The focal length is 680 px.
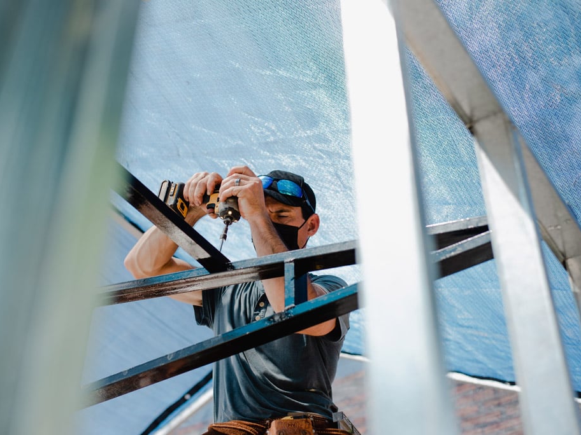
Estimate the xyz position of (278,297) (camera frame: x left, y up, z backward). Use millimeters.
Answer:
(29, -197, -1666)

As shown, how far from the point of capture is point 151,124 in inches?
85.7

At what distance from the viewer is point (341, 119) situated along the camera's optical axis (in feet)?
6.10

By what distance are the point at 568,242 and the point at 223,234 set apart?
768 mm

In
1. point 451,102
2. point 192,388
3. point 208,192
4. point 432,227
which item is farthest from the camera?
point 192,388

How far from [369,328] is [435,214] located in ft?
5.13

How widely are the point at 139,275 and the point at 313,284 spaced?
0.69 metres

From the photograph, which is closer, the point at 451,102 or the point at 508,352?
the point at 451,102

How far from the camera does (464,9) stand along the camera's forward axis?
1.48m

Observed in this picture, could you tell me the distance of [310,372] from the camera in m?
1.80

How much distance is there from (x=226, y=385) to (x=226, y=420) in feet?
0.31

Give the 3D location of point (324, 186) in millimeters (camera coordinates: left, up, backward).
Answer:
(-107, 97, -2134)

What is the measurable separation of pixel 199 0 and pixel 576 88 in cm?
94

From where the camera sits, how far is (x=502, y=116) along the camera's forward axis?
1.01 m

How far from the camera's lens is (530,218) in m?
0.90

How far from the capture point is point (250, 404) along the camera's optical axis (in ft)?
5.71

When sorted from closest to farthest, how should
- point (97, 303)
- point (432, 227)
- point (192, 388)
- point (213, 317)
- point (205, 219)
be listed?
1. point (97, 303)
2. point (432, 227)
3. point (213, 317)
4. point (205, 219)
5. point (192, 388)

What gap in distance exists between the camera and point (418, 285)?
51 centimetres

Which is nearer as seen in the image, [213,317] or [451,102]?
[451,102]

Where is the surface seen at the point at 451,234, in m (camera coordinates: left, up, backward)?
(-0.32, -0.04, -1.38)

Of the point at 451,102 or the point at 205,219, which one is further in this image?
the point at 205,219

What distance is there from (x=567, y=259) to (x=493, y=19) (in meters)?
0.54

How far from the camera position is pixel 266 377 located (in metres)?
1.78
